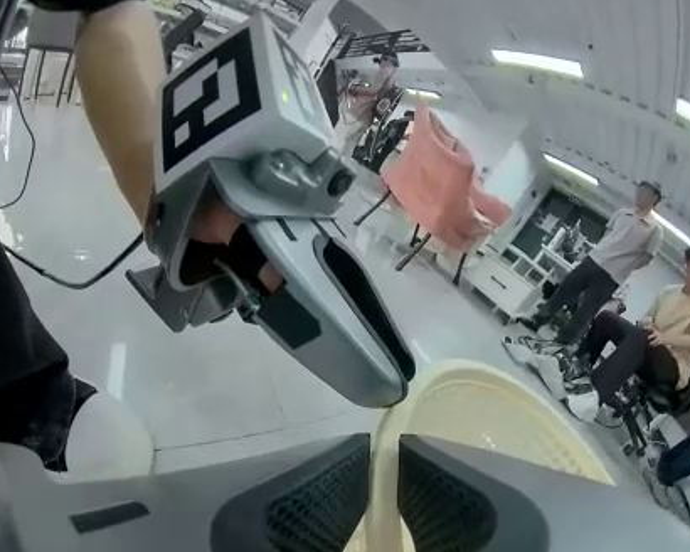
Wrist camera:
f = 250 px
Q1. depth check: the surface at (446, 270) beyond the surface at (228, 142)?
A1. Yep.

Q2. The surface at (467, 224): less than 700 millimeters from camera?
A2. Nope.

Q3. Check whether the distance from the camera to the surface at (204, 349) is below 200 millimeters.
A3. Nope.

